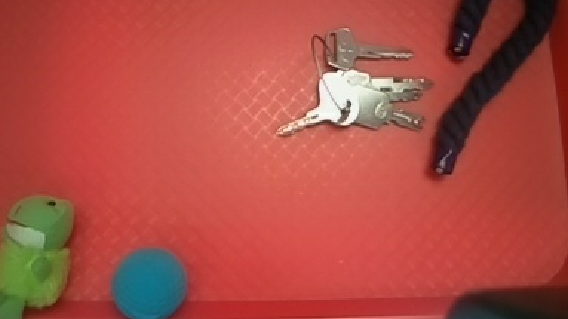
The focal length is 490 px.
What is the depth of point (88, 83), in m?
0.32
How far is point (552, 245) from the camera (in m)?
0.30
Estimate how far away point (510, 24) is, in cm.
32.0
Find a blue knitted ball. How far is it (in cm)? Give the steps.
Position in the image: (149, 285)
Edges: (111, 285), (187, 285)
Size in pixels = 187 - 111 = 76 px
True size ~ 4.2 cm
Distance = focal length * true size / size in pixels = 490 * 4.2 / 76 = 27.1 cm
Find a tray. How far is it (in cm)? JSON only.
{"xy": [134, 25], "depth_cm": 32.1}
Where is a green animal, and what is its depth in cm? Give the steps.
Position in the image: (33, 258)
Edges: (26, 308), (41, 197)
Size in pixels = sqrt((41 - 26)**2 + (308 - 197)**2) = 112 px
True size ~ 6.2 cm
Distance = focal length * true size / size in pixels = 490 * 6.2 / 112 = 27.1 cm
